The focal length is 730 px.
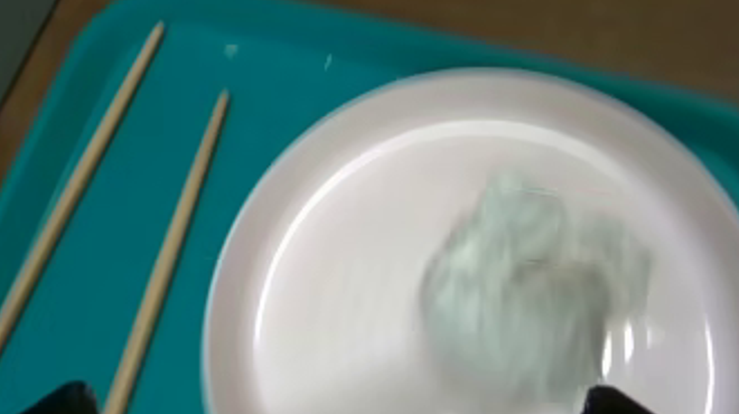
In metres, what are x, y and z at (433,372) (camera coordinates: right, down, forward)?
(0.022, 0.057, 0.256)

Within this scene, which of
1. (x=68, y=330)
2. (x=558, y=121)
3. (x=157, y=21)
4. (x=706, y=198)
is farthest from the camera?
(x=157, y=21)

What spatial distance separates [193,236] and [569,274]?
14.5 cm

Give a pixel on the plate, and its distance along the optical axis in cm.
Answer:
(310, 318), 26.7 cm

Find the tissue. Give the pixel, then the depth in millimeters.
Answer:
(534, 296), 257 millimeters

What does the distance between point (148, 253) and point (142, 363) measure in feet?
0.142

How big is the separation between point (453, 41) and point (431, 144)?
44 millimetres

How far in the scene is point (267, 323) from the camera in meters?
0.265

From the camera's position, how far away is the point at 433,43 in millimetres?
286

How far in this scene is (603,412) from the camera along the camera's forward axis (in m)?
0.089

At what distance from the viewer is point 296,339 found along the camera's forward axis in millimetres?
265

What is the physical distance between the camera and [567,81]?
0.868ft

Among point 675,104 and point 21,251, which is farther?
point 21,251

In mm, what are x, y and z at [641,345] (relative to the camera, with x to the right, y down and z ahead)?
(88, 45, 244)

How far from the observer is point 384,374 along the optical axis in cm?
25.9

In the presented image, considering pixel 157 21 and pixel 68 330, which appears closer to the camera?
pixel 68 330

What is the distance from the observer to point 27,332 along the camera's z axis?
0.293 meters

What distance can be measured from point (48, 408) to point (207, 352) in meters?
0.172

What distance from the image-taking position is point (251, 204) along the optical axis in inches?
10.49
